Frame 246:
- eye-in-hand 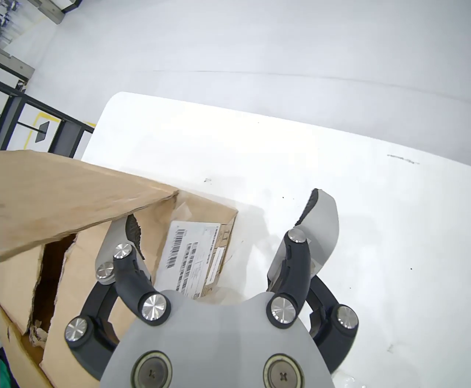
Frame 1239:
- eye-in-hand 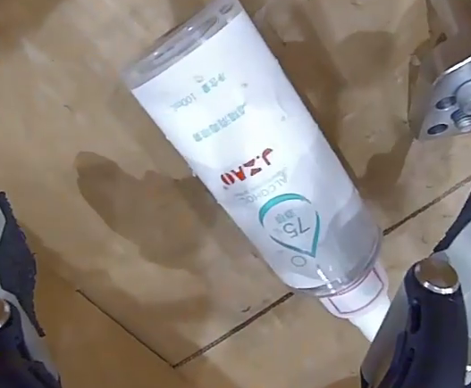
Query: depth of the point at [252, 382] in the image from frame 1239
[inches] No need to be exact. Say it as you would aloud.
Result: nine inches
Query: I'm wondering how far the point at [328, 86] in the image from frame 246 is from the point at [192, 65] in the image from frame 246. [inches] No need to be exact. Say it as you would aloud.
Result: thirty-nine inches
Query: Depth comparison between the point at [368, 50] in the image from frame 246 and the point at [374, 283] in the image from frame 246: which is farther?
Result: the point at [368, 50] in the image from frame 246
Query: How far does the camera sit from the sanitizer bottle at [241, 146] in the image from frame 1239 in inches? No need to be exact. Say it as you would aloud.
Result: four inches
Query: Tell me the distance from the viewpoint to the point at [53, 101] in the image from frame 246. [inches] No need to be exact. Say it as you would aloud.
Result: eighty-four inches
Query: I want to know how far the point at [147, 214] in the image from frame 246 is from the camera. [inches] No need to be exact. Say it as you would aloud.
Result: five inches
